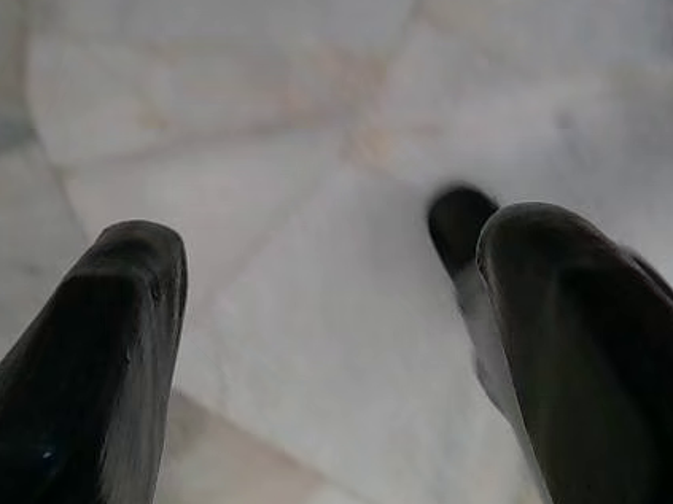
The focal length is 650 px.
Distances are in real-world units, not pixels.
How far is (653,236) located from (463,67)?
235 millimetres

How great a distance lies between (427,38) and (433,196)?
150mm

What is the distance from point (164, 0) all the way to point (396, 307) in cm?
38.5

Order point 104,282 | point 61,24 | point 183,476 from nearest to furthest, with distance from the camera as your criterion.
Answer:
point 104,282 < point 61,24 < point 183,476

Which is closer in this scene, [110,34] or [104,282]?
[104,282]

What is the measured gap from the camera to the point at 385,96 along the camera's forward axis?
2.041 feet

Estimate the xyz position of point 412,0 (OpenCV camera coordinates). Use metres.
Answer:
(0.072, -0.237, 0.604)

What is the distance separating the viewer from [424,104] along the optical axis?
620 mm

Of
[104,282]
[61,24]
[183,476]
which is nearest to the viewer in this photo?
[104,282]

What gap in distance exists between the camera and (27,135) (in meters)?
0.68

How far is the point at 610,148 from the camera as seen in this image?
0.61 m

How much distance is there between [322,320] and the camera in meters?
0.67

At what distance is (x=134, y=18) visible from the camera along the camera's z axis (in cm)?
63.4

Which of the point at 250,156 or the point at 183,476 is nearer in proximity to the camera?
the point at 250,156

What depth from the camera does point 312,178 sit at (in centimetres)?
64.3

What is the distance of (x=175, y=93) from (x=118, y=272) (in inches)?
23.95

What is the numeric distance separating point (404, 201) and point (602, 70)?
0.21 m

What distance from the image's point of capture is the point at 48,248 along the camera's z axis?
0.70m

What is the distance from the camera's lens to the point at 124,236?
0.09m

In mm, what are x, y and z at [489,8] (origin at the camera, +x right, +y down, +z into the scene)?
(142, -226, 600)

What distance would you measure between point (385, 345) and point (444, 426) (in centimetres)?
9.9

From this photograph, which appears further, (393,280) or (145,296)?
(393,280)

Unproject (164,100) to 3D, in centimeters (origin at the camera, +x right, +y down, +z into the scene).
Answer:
(-17.5, -15.4, 64.6)
